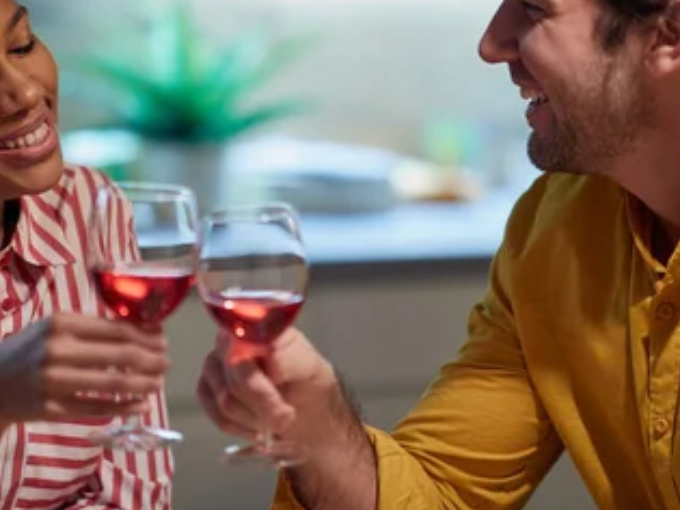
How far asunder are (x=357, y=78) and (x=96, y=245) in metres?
2.50

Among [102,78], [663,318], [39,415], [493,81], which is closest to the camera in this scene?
[39,415]

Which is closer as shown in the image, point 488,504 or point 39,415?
point 39,415

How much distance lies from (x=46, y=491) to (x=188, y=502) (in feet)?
3.98

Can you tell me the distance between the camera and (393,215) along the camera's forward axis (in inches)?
149

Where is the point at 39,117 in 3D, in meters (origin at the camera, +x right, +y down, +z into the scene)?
(-0.31, -0.14, 1.84)

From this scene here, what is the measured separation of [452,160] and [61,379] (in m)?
2.60

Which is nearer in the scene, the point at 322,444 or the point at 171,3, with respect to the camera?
the point at 322,444

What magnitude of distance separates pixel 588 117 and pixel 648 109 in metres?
0.06

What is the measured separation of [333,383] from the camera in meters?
1.72

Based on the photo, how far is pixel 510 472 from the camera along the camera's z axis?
1898 mm

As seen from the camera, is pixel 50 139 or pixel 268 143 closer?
pixel 50 139

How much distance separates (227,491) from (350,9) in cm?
123

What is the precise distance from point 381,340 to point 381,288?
0.32 ft

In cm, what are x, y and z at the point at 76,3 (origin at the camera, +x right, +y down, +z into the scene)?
(-50, -47, 339)

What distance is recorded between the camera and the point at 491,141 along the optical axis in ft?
13.2

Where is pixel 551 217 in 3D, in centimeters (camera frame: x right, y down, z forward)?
(22, -4, 189)

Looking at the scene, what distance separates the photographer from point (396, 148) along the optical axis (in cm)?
396

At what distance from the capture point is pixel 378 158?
3892 mm

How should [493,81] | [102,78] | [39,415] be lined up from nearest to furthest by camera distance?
[39,415] < [102,78] < [493,81]

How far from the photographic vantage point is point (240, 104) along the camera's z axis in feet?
11.7

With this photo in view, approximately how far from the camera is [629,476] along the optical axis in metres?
1.80

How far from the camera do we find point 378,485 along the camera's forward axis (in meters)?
1.78
